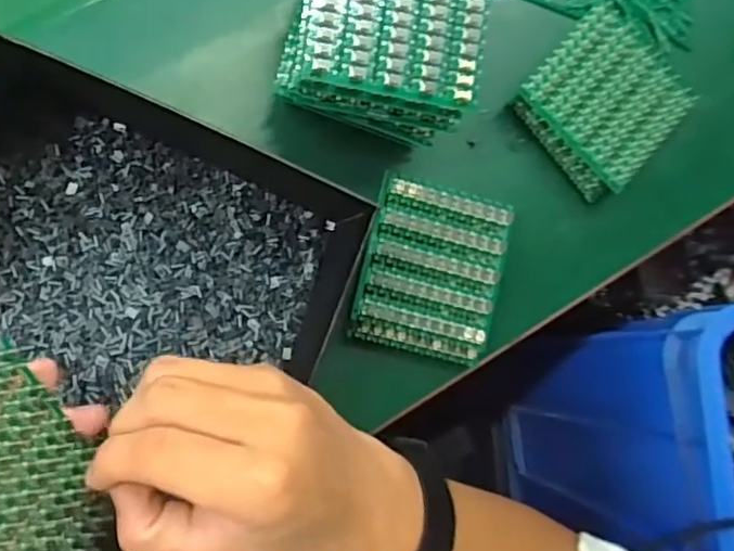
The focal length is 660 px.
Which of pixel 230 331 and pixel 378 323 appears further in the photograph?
pixel 378 323

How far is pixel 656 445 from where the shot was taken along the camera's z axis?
57.6cm

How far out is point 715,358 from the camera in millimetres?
508

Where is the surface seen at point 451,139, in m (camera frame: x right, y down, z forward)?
(0.050, -0.084, 0.427)

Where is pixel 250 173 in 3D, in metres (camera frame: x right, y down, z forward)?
(-0.063, -0.054, 0.346)

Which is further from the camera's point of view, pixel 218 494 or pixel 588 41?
pixel 588 41

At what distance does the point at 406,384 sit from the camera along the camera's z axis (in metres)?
0.404

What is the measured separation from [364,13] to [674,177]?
282 millimetres

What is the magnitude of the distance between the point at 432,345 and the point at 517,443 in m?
0.473

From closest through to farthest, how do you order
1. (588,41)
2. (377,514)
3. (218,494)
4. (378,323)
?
(218,494) → (377,514) → (378,323) → (588,41)

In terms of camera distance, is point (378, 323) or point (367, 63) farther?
point (378, 323)

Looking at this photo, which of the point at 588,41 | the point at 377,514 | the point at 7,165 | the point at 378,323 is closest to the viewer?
the point at 377,514

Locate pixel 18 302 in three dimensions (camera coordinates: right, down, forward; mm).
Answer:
(-168, 13, 298)

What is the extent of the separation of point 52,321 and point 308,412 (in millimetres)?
148

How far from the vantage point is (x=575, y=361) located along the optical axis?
0.686m

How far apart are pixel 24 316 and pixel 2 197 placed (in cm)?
6.0

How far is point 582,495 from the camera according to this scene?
0.692m

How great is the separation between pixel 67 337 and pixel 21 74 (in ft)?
0.429

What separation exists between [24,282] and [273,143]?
166 millimetres

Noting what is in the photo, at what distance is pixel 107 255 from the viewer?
1.026ft

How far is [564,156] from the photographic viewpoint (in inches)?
17.19

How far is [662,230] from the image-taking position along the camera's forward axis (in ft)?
1.624

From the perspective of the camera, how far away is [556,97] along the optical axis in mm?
425
